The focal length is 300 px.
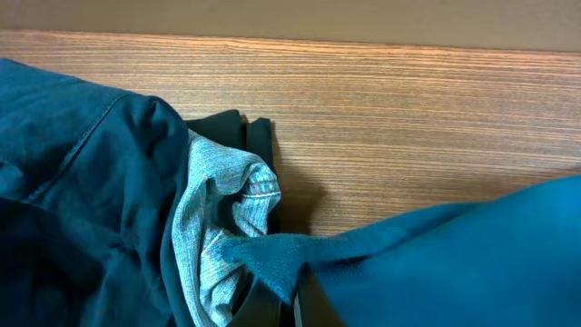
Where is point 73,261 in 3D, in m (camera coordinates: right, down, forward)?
(-0.126, 0.056, 0.168)

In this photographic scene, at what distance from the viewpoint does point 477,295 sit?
194 millimetres

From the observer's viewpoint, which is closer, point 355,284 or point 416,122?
point 355,284

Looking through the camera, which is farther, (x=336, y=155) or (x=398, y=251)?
(x=336, y=155)

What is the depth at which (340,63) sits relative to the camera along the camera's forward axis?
0.280 metres

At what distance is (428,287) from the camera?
0.193 metres

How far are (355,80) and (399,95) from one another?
0.141 feet

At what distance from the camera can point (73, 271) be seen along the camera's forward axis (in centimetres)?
16.8

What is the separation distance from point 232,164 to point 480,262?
176mm

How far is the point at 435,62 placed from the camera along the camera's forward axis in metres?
0.272

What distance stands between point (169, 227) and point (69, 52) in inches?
10.99

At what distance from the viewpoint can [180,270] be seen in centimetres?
15.6

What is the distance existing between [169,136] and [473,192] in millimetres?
239

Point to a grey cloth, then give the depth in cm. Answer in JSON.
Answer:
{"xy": [218, 226], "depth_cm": 16.6}

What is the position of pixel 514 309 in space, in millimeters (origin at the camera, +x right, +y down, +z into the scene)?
(151, 98, 197)

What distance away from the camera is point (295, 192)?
0.259 m

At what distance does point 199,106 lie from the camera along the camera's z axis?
283 mm

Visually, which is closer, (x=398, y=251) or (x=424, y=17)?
(x=398, y=251)
